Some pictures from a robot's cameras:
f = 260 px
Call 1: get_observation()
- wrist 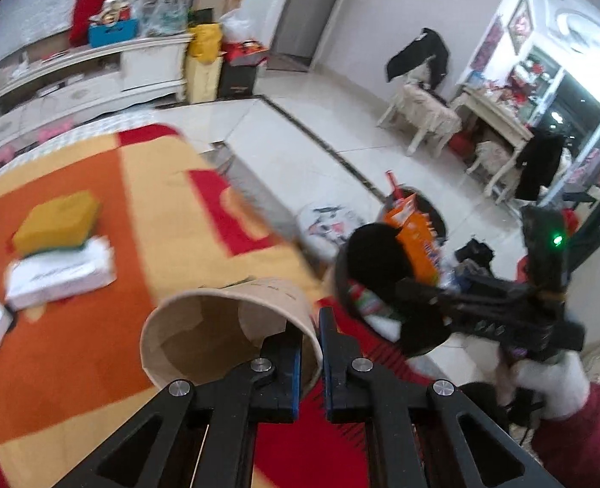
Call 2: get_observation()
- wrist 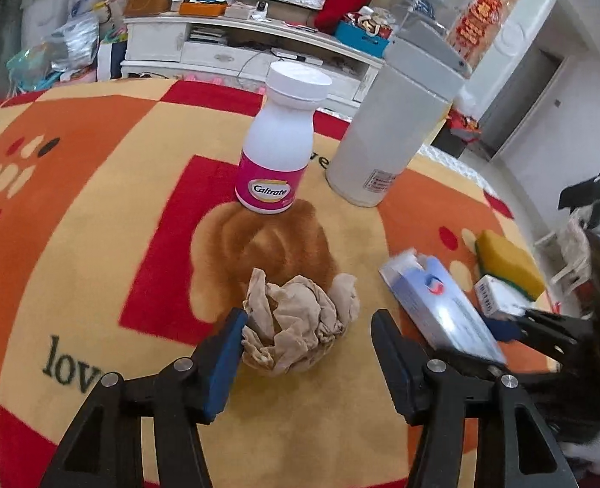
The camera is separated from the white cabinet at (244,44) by one hundred twenty-four centimetres.
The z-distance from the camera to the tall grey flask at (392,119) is eighteen centimetres.
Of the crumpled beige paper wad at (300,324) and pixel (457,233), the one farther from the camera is pixel (457,233).
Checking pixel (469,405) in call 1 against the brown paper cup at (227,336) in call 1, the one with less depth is pixel (469,405) in call 1.
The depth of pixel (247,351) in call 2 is eleven centimetres.
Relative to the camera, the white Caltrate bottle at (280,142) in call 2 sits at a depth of sixteen centimetres.
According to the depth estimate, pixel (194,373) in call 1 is eleven centimetres from the camera.
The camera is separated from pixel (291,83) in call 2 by thirteen centimetres.
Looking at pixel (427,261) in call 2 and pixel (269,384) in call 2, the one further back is pixel (427,261) in call 2.
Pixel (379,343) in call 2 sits ten centimetres from the camera.
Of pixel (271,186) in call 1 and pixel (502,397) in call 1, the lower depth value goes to pixel (502,397) in call 1.
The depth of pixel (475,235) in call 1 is one hundred forty-eight centimetres.
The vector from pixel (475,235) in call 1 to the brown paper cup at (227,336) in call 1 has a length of one hundred eighty-one centimetres.
